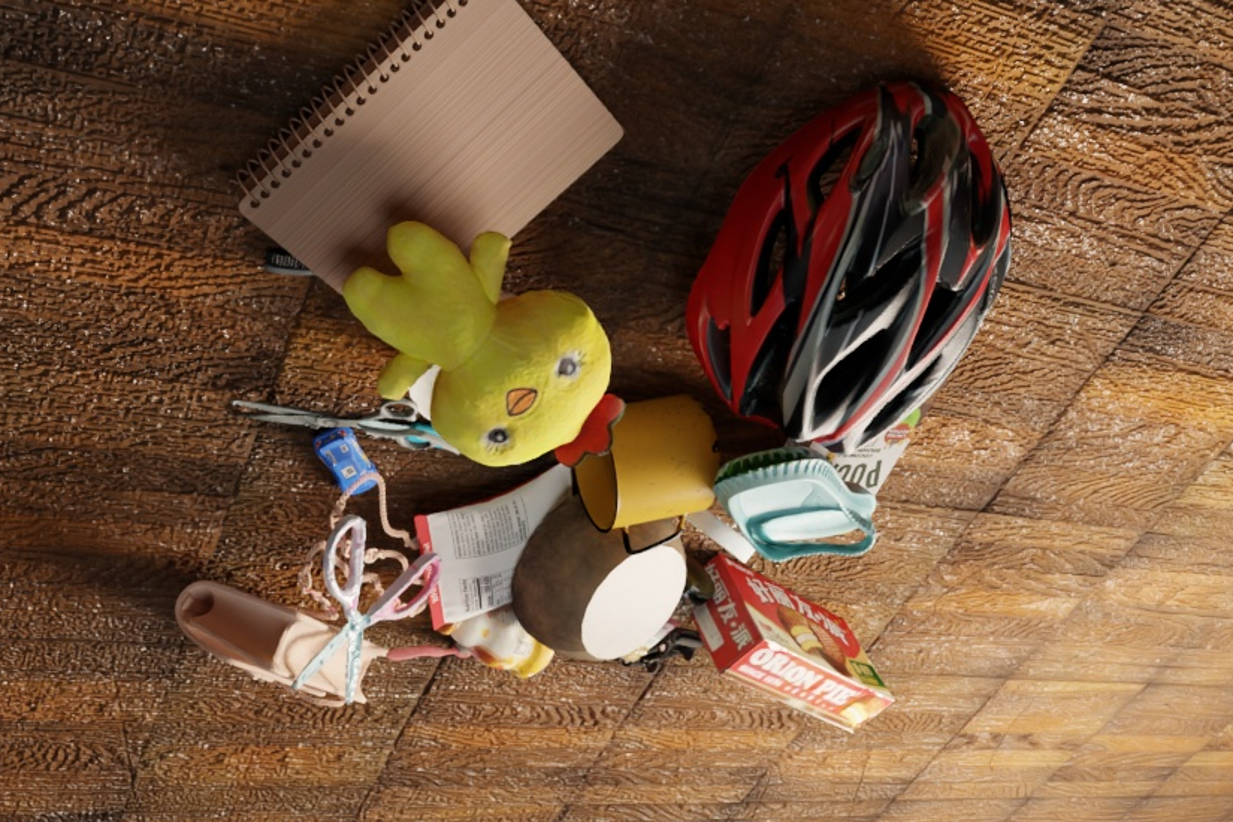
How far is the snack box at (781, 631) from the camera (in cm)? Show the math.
Edges: (702, 602), (890, 703)
Physical size parallel to the image plane ≈ 21.0 cm
Size in pixels = sqrt((890 - 702)^2 + (703 - 602)^2) = 213 px
Focal length ≈ 1370 px
Depth = focal length * physical size / size in pixels = 1370 * 21.0 / 213 = 135.1 cm
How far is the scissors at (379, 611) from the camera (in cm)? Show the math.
Edges: (365, 537), (291, 687)
Physical size parallel to the image plane ≈ 13.1 cm
Size in pixels = sqrt((365 - 291)^2 + (687 - 537)^2) = 167 px
Depth = focal length * physical size / size in pixels = 1370 * 13.1 / 167 = 107.5 cm
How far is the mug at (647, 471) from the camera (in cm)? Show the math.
Edges: (576, 486), (721, 457)
Physical size parallel to the image plane ≈ 12.0 cm
Size in pixels = sqrt((721 - 576)^2 + (486 - 457)^2) = 148 px
Depth = focal length * physical size / size in pixels = 1370 * 12.0 / 148 = 111.1 cm
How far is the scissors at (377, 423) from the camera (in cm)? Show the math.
Edges: (232, 406), (452, 446)
Physical size parallel to the image plane ≈ 16.6 cm
Size in pixels = sqrt((452 - 232)^2 + (446 - 406)^2) = 224 px
Depth = focal length * physical size / size in pixels = 1370 * 16.6 / 224 = 101.5 cm
